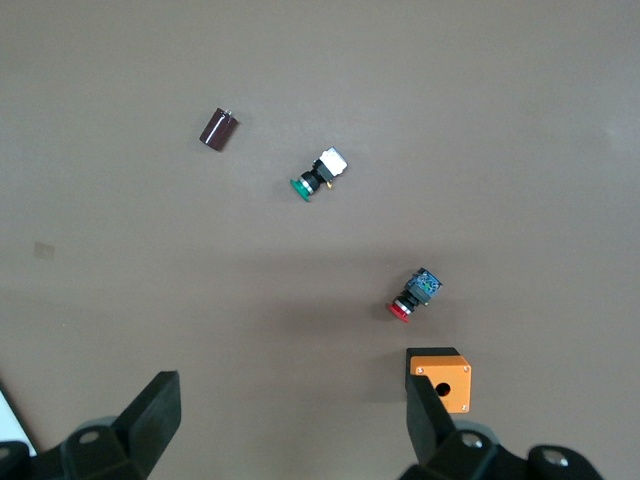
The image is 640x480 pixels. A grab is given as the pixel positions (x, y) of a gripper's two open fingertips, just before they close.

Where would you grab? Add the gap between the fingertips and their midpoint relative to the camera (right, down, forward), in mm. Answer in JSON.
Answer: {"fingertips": [[307, 159], [334, 193]], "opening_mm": 61, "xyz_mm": [-2, -91, 547]}

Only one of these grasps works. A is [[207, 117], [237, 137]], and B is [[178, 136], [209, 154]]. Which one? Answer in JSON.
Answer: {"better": "A", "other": "slips"}

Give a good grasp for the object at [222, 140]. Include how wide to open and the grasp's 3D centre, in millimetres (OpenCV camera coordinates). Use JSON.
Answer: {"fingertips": [[205, 120], [235, 140]], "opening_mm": 50, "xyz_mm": [-142, -155, 538]}

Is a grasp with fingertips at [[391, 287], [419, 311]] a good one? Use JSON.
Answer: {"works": true}

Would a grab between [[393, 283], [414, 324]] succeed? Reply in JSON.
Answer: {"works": true}

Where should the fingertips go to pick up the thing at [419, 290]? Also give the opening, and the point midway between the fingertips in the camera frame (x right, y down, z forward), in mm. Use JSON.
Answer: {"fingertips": [[396, 283], [422, 307]], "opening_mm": 54, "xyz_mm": [129, 80, 572]}

